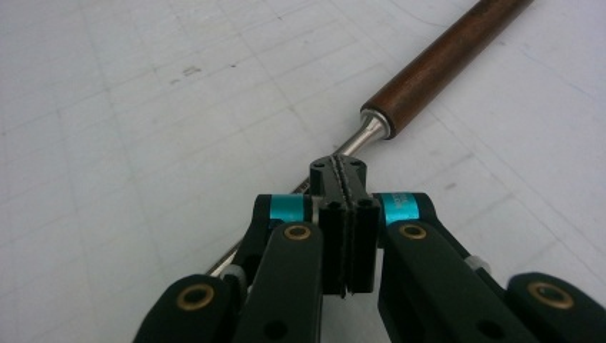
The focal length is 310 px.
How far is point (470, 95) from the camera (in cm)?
12.8
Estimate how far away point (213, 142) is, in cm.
12.6
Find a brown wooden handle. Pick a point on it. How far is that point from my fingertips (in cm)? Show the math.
Where the fingertips would meet: at (327, 189), depth ~ 11.2 cm
Brown wooden handle: at (418, 83), depth ~ 12.1 cm
Ahead = object depth - fingertip depth = 12.1 - 11.2 = 0.9 cm
Right of the fingertips ~ 3.6 cm
Down from the fingertips ~ -4.1 cm
Total distance = sqrt(ahead**2 + right**2 + down**2) = sqrt(0.9**2 + 3.6**2 + (-4.1)**2) = 5.5 cm
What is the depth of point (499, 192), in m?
0.106
